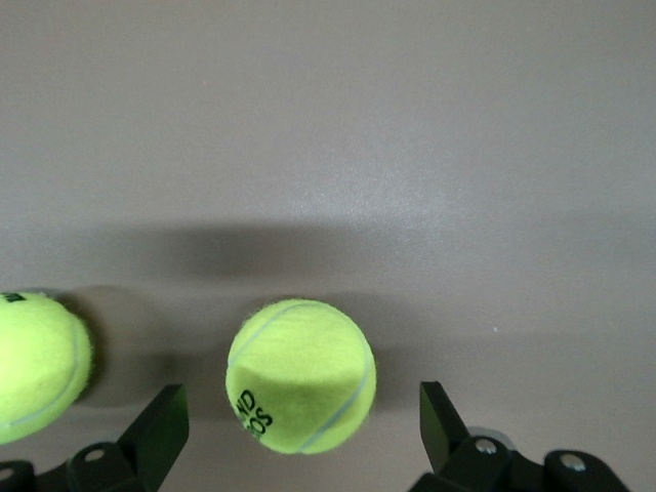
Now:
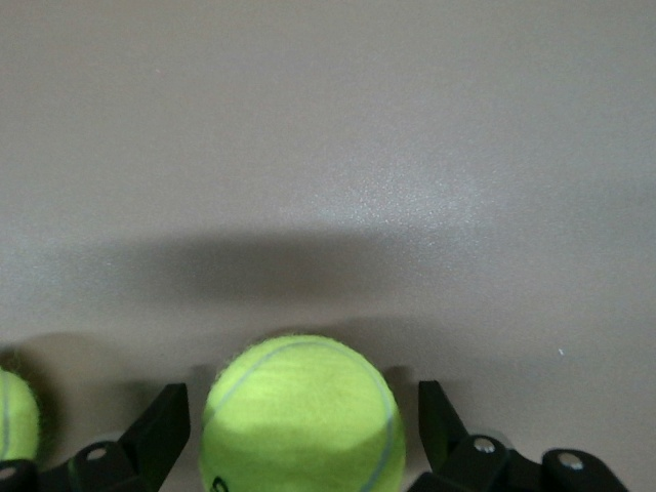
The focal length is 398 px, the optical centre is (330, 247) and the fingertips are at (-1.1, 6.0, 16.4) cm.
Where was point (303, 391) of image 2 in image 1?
[311, 335]
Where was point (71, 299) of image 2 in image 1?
[114, 262]
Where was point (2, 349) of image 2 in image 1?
[61, 293]
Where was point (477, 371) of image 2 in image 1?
[432, 340]
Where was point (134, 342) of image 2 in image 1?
[167, 297]
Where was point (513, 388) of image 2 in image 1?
[457, 354]
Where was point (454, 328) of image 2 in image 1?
[418, 306]
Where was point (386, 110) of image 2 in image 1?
[380, 119]
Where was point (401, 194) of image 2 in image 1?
[387, 200]
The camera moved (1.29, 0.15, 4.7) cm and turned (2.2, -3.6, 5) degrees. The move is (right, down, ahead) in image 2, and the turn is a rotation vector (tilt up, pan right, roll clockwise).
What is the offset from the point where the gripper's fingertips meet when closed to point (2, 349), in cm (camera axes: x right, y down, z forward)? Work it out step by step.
In image 1: (61, 293)
Lens distortion: small
With the camera's turn undone = (61, 293) rotated by (-2.2, 3.6, -5) degrees = (100, 328)
Parallax in x = 100 − 2 = 98 px
Pixels from centre = 100 − 330 = -230 px
Depth = (focal length × move right − pixels from centre × move ahead) ÷ parallax = (398 × 1.29 − (-230) × 4.7) ÷ 98 = (513.42 − (-1081)) ÷ 98 = 1594.42 ÷ 98 = 16.3 cm
Right of the camera ≈ -13.6 cm
Down from the camera ≈ 4.2 cm
From the fingertips = (right, down, depth) − fingertips = (-13.6, 4.2, 16.3) − (-1.1, 6.0, 16.4) = (-12.5, -1.8, -0.1) cm
If I closed now, would that point be between the fingertips? no
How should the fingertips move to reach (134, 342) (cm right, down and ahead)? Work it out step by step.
In image 1: (167, 297)
Lens distortion: small
With the camera's turn undone = (167, 297) rotated by (-2.2, 3.6, -5) degrees = (200, 324)
Parallax in x = 200 − 134 = 66 px
Pixels from centre = 200 − 330 = -130 px
Depth = (focal length × move right − pixels from centre × move ahead) ÷ parallax = (398 × 1.29 − (-130) × 4.7) ÷ 66 = (513.42 − (-611)) ÷ 66 = 1124.42 ÷ 66 = 17.0 cm
Right of the camera = (x − centre x) × depth ÷ focal length = (134 − 330) × 17.0 ÷ 398 = -8.4 cm
Down from the camera = (y − centre y) × depth ÷ focal length = (342 − 247) × 17.0 ÷ 398 = 4.1 cm
From the fingertips = (right, down, depth) − fingertips = (-8.4, 4.1, 17.0) − (-1.1, 6.0, 16.4) = (-7.3, -1.9, 0.6) cm
If I closed now, would that point be between the fingertips? no
